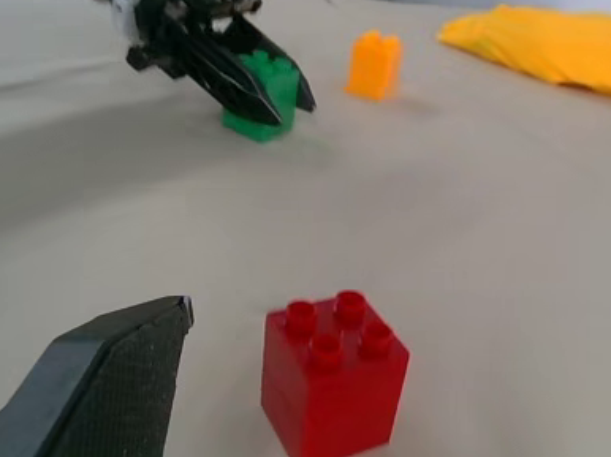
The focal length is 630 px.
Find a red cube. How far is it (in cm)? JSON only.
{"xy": [333, 377], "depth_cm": 16.9}
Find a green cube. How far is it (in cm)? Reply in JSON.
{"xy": [276, 87], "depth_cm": 36.8}
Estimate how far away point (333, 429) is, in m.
0.18
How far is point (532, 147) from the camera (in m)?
0.45
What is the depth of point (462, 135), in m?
0.44
